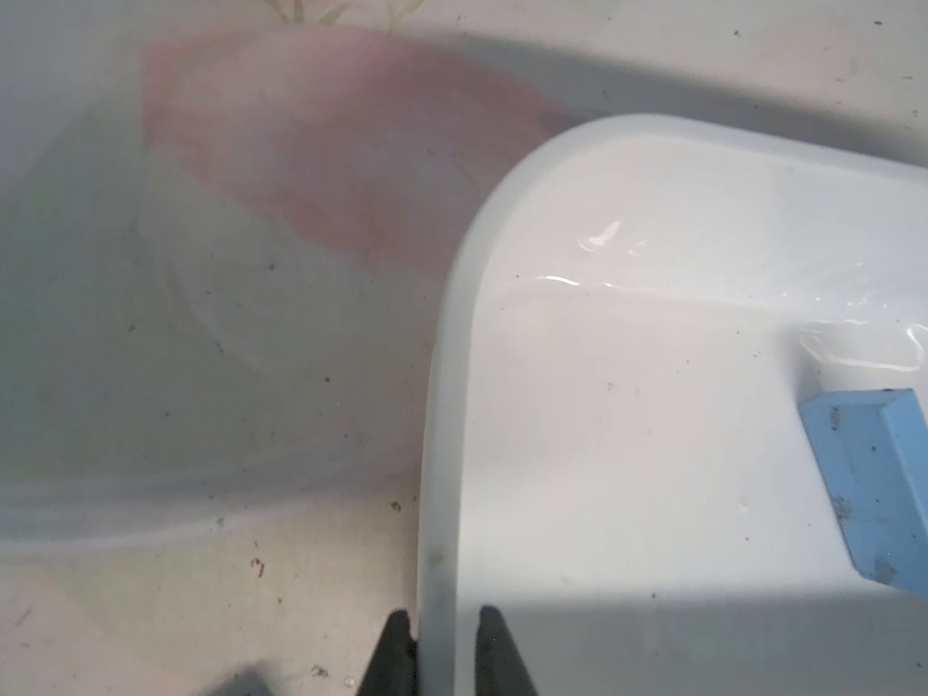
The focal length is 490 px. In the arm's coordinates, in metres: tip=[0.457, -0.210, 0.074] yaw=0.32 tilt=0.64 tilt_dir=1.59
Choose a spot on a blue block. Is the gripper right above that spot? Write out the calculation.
Blue block: pixel (879, 460)
Where the gripper would land: (444, 614)
Error right in the image ≈ 0.153 m
Error up in the image ≈ 0.020 m
Image right, in the arm's axes = (cos(yaw), sin(yaw)) = (cos(0.32), sin(0.32)) = (0.949, 0.315)
Image up, in the arm's axes = (-sin(yaw), cos(yaw)) = (-0.315, 0.949)
Move = error right * image right + error up * image up = 0.153 * (0.949, 0.315) + 0.020 * (-0.315, 0.949) = (0.139, 0.067) m
Goal = tip + move = (0.457, -0.210) + (0.139, 0.067) = (0.596, -0.143) m
Length of the move = sqrt(0.139^2 + 0.067^2) = 0.154 m
Lined up (within 0.02 m)? 0.154 >= 0.02, so no
